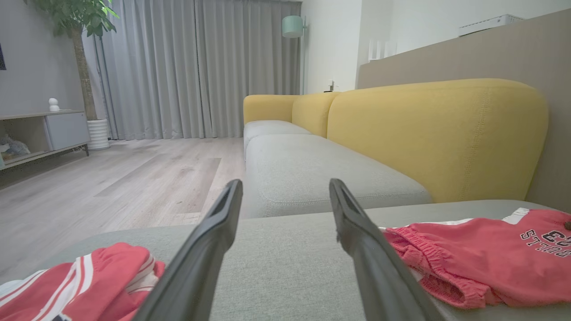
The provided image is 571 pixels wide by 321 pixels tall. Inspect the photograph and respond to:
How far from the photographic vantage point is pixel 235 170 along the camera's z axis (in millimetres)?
1925

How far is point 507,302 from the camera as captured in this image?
0.218 metres

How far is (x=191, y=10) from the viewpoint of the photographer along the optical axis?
3033 millimetres

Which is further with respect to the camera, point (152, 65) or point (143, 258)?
point (152, 65)

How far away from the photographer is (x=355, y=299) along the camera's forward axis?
0.236 meters

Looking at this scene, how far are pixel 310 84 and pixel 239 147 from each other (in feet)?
4.399

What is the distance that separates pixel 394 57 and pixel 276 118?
1.670 m

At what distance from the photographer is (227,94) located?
3465 mm

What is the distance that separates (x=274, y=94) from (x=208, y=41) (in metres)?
1.235

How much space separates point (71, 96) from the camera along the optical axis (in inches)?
97.00

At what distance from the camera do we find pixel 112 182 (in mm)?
1621

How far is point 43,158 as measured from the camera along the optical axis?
2.209 m

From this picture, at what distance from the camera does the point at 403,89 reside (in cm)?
91.4

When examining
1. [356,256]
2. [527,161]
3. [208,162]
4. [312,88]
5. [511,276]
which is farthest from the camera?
[312,88]

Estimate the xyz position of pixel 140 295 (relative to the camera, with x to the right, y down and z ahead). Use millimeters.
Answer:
(-140, 121, 203)

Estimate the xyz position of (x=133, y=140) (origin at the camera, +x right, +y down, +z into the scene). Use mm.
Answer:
(-2340, -453, 3292)

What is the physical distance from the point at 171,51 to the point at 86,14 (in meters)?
1.062

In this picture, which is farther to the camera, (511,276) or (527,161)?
(527,161)

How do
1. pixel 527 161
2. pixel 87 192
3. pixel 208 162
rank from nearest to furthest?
pixel 527 161 < pixel 87 192 < pixel 208 162

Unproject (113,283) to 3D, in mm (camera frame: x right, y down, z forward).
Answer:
(-155, 103, 190)

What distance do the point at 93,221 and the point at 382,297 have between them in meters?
1.472

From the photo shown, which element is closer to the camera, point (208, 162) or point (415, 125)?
point (415, 125)

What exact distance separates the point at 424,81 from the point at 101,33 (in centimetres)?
322.3
